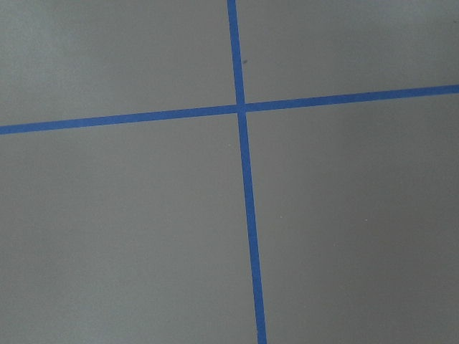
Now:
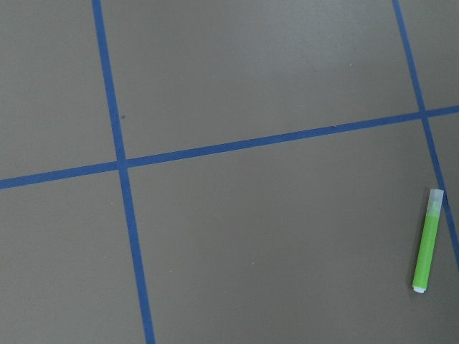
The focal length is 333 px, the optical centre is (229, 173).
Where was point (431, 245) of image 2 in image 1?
out of view
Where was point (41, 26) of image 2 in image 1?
out of view
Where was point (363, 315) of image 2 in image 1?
[441, 290]
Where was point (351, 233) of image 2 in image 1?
[435, 203]
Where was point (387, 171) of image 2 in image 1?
out of view
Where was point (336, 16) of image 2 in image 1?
out of view
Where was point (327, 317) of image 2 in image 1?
[401, 287]
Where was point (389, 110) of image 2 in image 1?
out of view
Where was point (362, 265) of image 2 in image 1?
[444, 238]
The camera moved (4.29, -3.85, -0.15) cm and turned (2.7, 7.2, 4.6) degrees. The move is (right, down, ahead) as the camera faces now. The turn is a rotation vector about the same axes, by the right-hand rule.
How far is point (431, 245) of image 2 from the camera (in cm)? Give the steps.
In image 1: out of view, so can't triangulate
Estimated depth ≈ 42.7 cm
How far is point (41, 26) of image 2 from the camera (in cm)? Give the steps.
In image 1: out of view, so can't triangulate
Estimated depth ≈ 39.2 cm
